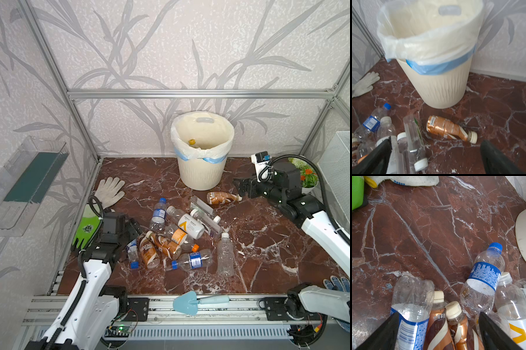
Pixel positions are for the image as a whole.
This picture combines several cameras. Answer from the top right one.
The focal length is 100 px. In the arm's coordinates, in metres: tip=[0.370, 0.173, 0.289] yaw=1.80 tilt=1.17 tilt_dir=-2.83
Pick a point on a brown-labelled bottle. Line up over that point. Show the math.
Brown-labelled bottle: at (446, 128)
Spot straight below the gripper: (450, 165)
Error right in the picture ~ 0.000 m
Error up in the picture ~ 0.087 m
Picture right, in the arm's axes = (cos(yaw), sin(yaw)) = (cos(1.80), sin(1.80)) = (-0.227, 0.974)
Picture up, in the arm's axes = (-sin(yaw), cos(yaw)) = (-0.974, -0.227)
Move = error right * picture right + error up * picture up = 0.000 * (-0.227, 0.974) + 0.087 * (-0.974, -0.227) = (-0.085, -0.020) m
New position = tip + move = (0.370, 0.173) + (-0.085, -0.020) = (0.285, 0.153) m
Length of the move = sqrt((-0.085)**2 + (-0.020)**2) = 0.087 m
Lined up before the move (within 0.02 m)? 0.087 >= 0.02, so no
